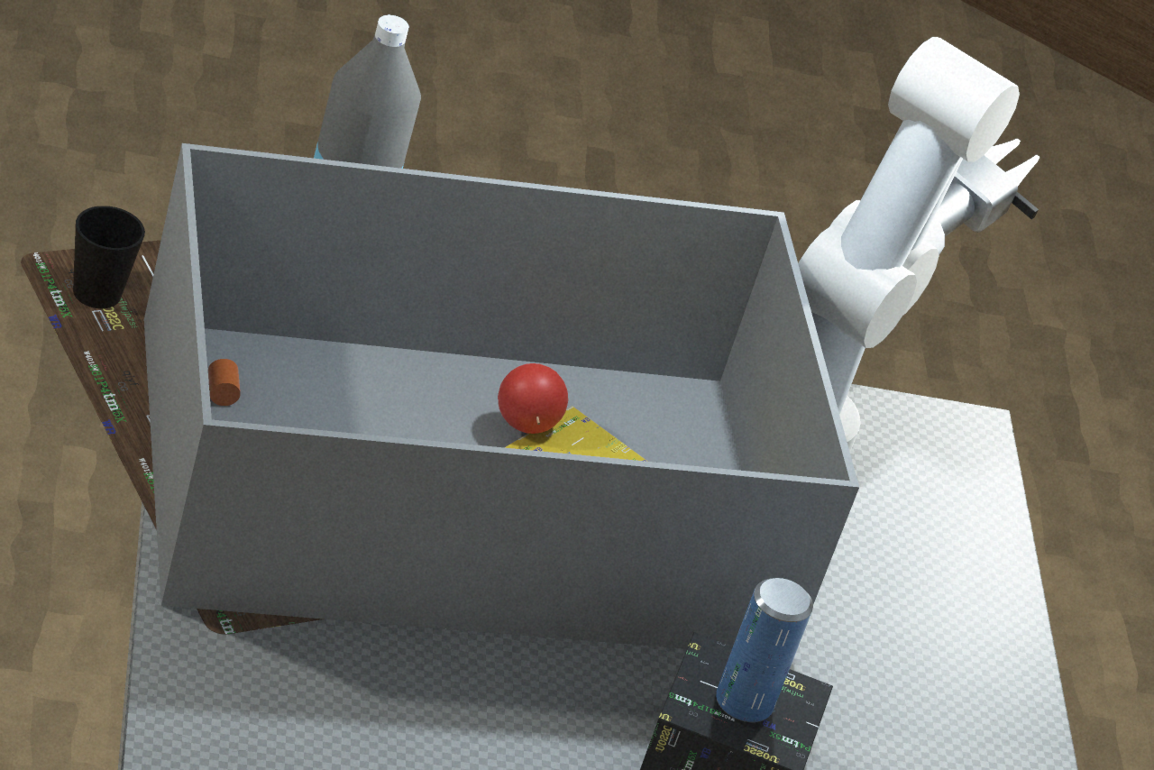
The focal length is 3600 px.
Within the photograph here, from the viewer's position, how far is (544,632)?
3330 mm

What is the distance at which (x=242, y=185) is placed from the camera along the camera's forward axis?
3.44 metres

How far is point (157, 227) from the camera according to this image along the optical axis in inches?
203.75

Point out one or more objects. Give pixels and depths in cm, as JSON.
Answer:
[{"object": "can", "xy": [764, 649], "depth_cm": 311.5}, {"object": "cup", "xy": [105, 254], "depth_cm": 348.3}]

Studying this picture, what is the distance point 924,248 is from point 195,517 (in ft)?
2.71

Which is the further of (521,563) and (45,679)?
(45,679)

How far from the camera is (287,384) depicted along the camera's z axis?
3514 millimetres

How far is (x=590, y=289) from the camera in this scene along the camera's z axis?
3580 mm

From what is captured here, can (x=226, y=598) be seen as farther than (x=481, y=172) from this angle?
No

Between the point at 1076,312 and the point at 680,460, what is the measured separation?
211.0 cm

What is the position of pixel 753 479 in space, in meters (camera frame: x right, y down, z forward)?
(0.158, 0.085, 3.235)

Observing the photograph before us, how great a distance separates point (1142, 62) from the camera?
6.05 meters

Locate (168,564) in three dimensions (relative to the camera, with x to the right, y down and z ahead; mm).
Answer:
(-366, 161, 3227)

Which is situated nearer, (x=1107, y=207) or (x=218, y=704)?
(x=218, y=704)

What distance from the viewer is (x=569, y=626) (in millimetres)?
3329

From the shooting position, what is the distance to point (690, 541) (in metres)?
3.28

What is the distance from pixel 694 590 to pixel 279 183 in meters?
0.56

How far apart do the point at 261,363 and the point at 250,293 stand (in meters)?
0.07
